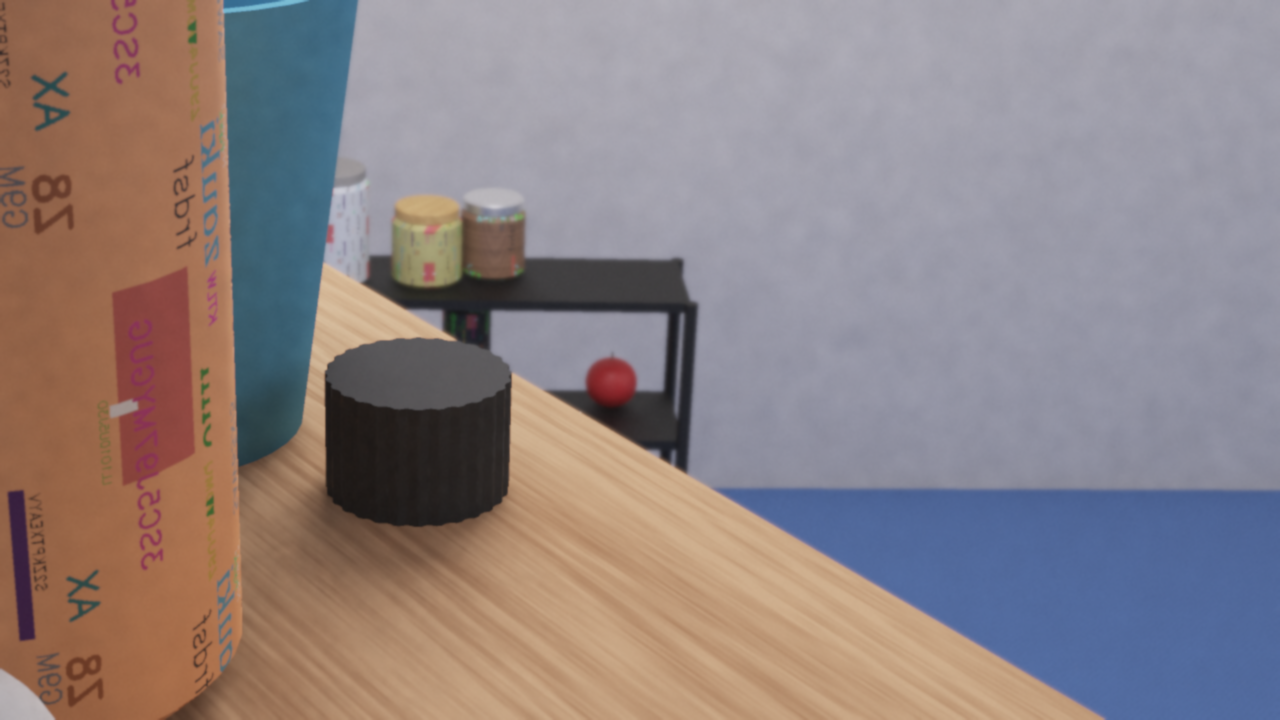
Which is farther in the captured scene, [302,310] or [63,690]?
[302,310]

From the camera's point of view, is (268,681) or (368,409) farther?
(368,409)

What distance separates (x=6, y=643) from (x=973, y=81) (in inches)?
125.77

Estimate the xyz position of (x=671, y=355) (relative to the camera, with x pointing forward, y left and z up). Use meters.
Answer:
(2.577, -0.041, 0.006)

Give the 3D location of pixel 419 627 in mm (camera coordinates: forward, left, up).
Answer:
(351, 39, -47)

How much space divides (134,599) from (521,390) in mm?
162

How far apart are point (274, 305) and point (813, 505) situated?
3.22 m

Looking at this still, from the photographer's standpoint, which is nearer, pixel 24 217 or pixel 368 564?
pixel 24 217

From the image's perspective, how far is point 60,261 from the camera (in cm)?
27.2

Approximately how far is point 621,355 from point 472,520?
10.230ft

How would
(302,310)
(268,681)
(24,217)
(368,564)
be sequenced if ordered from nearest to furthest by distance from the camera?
(24,217)
(268,681)
(368,564)
(302,310)

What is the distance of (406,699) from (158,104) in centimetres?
11.0

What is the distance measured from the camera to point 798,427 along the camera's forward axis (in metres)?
3.60

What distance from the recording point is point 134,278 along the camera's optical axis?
0.28 meters

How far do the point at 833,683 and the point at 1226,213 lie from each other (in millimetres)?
3340

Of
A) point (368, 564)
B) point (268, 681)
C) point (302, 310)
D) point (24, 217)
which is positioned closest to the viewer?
point (24, 217)

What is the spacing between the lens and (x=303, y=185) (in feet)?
1.28

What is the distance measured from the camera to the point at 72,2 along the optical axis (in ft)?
0.86

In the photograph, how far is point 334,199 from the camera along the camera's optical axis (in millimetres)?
2325

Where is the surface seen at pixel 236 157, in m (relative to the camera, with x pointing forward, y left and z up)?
(0.372, 0.076, 0.038)

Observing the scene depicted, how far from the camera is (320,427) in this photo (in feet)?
1.40

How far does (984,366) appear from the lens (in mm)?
3582

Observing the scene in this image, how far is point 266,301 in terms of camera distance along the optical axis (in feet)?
1.29
